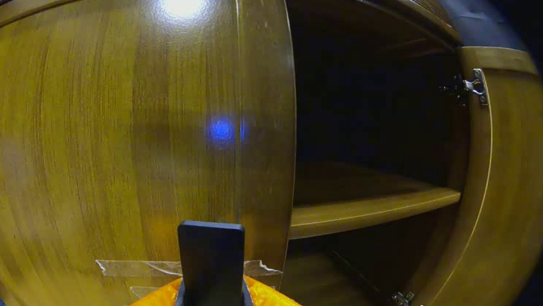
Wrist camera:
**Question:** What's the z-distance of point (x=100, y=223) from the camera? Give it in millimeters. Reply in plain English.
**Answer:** In camera coordinates, point (x=100, y=223) has a depth of 103 mm.

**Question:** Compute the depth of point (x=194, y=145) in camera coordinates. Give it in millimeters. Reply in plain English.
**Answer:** The distance between the lens and point (x=194, y=145) is 113 mm.

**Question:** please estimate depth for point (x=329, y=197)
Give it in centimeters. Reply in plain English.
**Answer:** Point (x=329, y=197) lies at roughly 20.7 cm from the camera.

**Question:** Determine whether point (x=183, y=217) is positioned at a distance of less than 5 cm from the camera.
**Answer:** No

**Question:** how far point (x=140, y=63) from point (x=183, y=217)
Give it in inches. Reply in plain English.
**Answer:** Point (x=183, y=217) lies at a distance from point (x=140, y=63) of about 3.8 in.

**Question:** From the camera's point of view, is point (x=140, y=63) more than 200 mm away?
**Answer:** No

